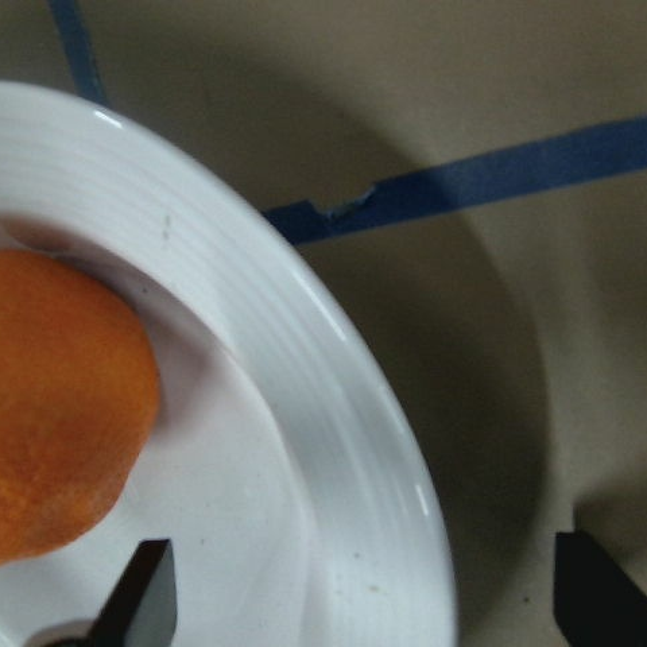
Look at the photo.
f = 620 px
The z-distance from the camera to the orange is 0.135 m.
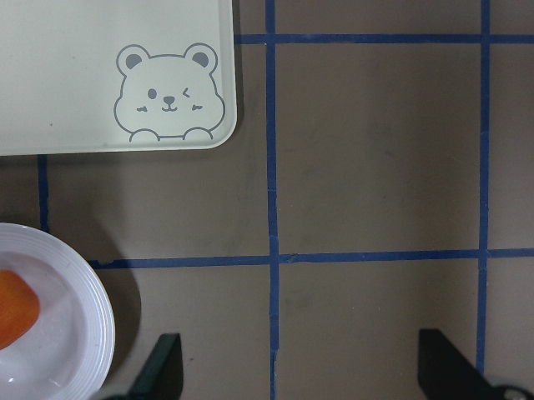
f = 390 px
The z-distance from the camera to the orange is 0.369 m.
